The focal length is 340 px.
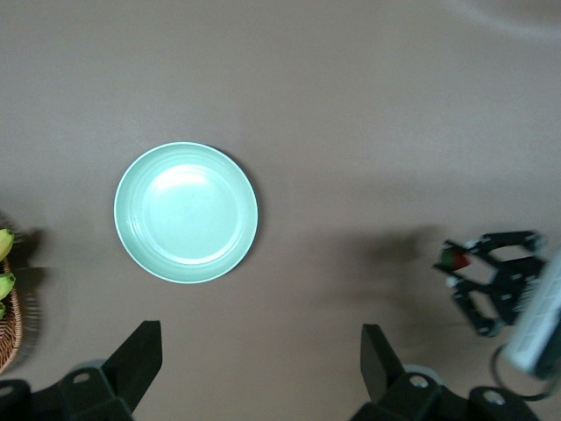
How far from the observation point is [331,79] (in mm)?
473

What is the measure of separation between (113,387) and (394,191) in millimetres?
454

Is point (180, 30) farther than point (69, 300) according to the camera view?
No

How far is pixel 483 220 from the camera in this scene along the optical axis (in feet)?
1.667

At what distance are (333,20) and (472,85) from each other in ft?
0.714

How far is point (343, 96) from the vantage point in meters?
0.477

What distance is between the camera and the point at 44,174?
0.483 metres

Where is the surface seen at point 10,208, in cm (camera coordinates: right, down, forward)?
(-39.6, -0.9, 48.8)

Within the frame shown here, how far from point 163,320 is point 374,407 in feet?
1.620

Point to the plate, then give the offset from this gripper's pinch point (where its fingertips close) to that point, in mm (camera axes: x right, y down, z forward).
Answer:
(186, 213), offset (-130, -63, 326)

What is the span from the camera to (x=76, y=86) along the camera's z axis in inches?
18.34

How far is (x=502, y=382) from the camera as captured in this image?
21.64 inches

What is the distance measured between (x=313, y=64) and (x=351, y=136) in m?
0.113

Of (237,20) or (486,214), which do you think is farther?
(486,214)

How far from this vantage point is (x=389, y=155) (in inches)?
19.30

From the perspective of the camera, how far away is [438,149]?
49.1 cm

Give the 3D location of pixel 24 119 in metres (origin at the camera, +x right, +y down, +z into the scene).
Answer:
(-0.361, -0.132, 0.471)
